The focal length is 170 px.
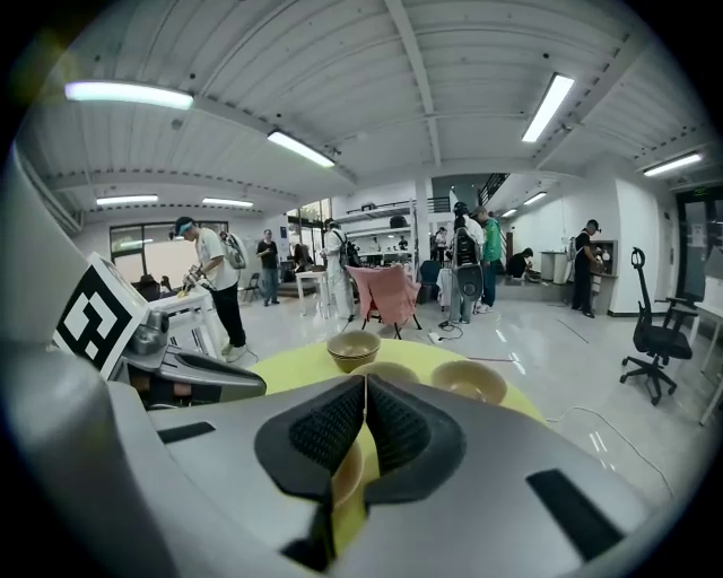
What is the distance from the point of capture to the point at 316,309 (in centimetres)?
336.5

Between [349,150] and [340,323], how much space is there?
302.3 centimetres

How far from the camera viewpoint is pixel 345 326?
8.033 feet

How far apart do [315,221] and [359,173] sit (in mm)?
2391

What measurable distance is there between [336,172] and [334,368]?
3807 millimetres

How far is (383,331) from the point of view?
87.18 inches

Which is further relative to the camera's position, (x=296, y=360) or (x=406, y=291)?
(x=406, y=291)

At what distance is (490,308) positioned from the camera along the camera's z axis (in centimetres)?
248.0

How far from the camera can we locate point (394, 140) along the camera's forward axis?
229.4 centimetres

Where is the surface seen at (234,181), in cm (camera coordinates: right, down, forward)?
(-279.8, -241.4, 281.1)

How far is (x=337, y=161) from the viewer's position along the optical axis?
9.523ft

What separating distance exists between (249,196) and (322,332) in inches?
158.38

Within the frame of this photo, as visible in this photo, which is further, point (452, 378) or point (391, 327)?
point (391, 327)

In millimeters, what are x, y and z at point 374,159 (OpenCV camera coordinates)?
(218, -2641, 2912)

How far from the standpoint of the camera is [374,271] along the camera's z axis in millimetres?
1552

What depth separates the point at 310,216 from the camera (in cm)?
517.1

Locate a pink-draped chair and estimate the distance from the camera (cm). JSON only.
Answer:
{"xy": [390, 295], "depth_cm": 163.5}

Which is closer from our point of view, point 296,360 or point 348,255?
point 296,360
